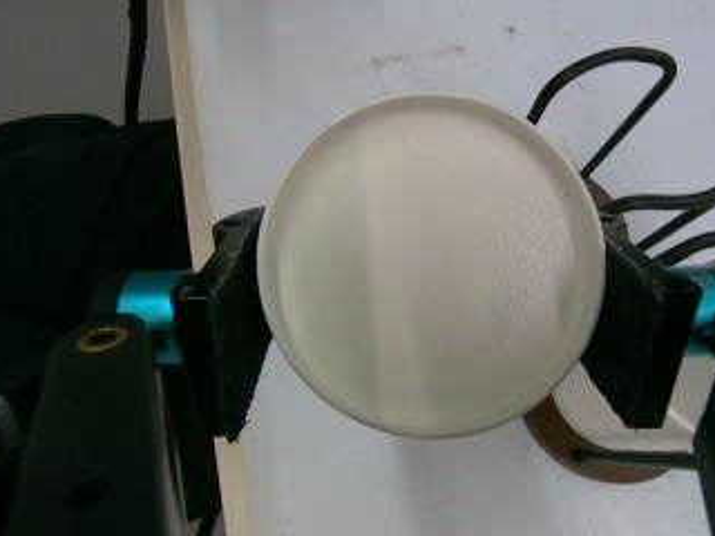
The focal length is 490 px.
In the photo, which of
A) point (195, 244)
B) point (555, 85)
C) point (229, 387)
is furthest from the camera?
point (195, 244)

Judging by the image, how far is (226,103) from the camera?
1.186 feet

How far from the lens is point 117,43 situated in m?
1.21

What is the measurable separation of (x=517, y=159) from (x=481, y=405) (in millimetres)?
47

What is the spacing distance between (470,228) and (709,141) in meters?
0.37

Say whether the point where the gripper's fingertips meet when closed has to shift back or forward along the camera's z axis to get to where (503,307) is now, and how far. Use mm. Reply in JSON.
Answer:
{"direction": "back", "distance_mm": 23}

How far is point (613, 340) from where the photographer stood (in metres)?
0.09

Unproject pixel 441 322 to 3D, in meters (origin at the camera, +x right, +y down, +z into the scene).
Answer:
(0.016, 0.010, 0.089)

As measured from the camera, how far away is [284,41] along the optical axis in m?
0.39

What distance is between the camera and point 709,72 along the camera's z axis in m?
0.38

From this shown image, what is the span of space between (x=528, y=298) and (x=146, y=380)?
6.4cm

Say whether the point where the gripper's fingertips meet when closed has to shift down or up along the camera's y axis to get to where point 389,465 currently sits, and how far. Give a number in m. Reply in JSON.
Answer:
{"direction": "down", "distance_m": 0.105}

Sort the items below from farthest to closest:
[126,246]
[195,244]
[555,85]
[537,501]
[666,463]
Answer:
[126,246] > [195,244] > [537,501] > [555,85] > [666,463]

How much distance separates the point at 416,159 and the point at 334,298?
31 mm

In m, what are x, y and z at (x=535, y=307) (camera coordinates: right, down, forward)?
(0.033, 0.007, 0.088)

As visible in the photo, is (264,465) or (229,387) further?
(264,465)

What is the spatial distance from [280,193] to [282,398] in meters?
0.21

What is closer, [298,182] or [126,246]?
[298,182]

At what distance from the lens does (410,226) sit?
3.63 inches

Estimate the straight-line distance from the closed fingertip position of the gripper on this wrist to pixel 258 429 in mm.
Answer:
200

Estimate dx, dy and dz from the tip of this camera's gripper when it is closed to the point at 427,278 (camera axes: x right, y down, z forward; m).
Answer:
(0.000, -0.004, -0.021)

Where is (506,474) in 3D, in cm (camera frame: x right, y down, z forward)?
(8.4, 11.7, 27.1)

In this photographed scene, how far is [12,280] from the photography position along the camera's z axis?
1.446 feet

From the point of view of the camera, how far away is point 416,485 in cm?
26.9

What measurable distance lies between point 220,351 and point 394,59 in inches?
13.84

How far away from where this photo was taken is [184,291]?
0.08 metres
